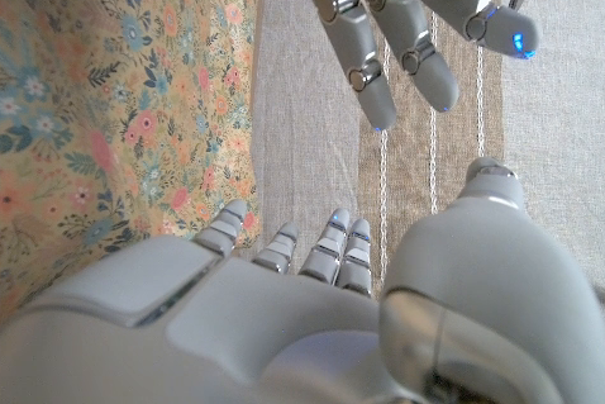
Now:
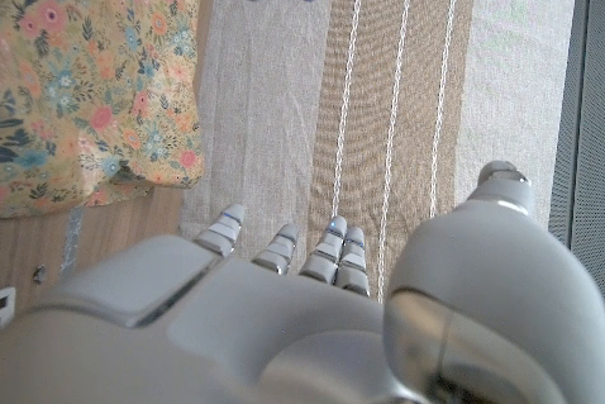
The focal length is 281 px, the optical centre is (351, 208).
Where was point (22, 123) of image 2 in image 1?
[128, 223]
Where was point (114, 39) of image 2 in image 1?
[189, 128]
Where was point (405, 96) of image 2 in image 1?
[443, 129]
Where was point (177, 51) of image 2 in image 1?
[236, 125]
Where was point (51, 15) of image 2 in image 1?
[146, 123]
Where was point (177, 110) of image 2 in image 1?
[238, 178]
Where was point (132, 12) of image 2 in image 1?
[201, 101]
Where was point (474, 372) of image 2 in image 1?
on the gripper
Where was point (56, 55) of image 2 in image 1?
[148, 154]
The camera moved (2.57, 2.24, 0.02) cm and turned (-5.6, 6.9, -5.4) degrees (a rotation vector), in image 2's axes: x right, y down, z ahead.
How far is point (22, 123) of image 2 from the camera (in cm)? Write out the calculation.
In image 1: (128, 223)
Lens distortion: small, but non-square pixels can throw off triangulation
Depth by eye ≈ 16.2 cm
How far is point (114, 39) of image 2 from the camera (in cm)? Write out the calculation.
In image 1: (189, 128)
Lens distortion: small, but non-square pixels can throw off triangulation
Depth by eye ≈ 24.4 cm
